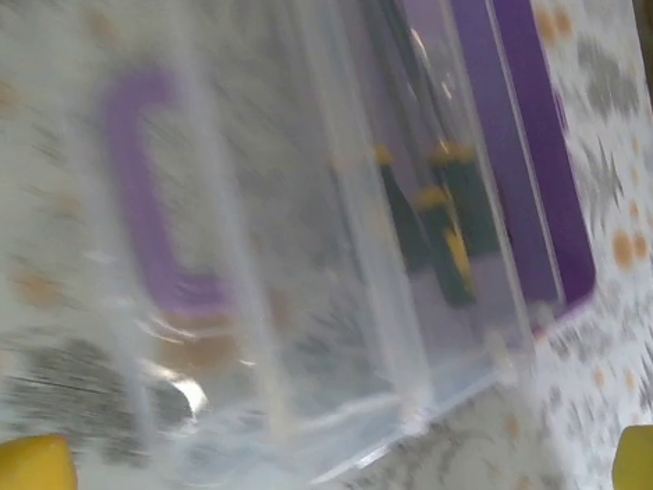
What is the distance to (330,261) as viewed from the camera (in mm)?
337

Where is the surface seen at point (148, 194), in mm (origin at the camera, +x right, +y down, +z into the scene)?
(-90, -26, 276)

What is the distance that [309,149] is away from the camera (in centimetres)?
33.9

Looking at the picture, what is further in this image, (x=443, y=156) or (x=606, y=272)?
(x=606, y=272)

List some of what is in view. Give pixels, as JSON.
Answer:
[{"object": "clear tray", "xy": [343, 330]}]

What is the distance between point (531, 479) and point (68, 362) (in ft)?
1.17

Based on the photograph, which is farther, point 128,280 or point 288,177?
point 288,177

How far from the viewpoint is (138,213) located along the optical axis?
0.27m

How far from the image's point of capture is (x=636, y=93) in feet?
2.05

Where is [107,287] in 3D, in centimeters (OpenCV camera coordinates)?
(-10.4, 2.0, 25.8)

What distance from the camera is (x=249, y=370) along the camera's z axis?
29.4cm

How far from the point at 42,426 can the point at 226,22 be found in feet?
0.76

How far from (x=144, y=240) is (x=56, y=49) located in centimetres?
9.9

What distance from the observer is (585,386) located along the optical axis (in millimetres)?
484

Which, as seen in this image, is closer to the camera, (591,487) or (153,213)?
(153,213)

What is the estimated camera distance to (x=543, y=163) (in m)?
0.38

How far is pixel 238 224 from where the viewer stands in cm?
30.3

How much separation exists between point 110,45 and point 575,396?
0.45 meters
